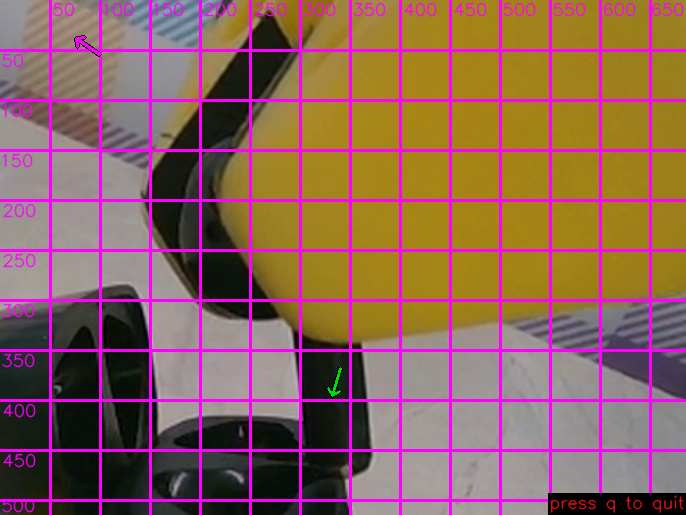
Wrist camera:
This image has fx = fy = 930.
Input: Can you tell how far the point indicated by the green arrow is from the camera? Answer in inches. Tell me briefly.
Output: Close to 3.3 inches.
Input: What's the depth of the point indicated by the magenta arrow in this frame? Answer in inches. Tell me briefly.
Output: Somewhere near 29.0 inches.
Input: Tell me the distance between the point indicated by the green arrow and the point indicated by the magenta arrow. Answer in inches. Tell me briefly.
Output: About 28.2 inches apart.
